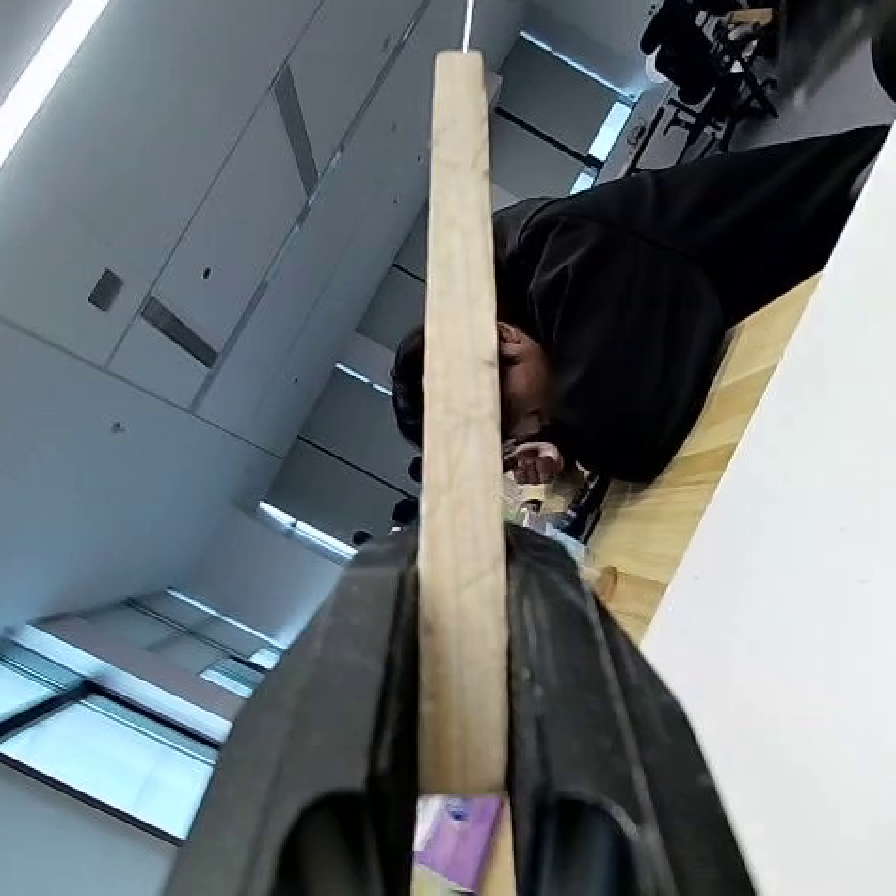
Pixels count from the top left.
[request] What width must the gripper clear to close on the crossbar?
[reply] roughly 1.2 centimeters
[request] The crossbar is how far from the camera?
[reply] roughly 9.1 centimeters
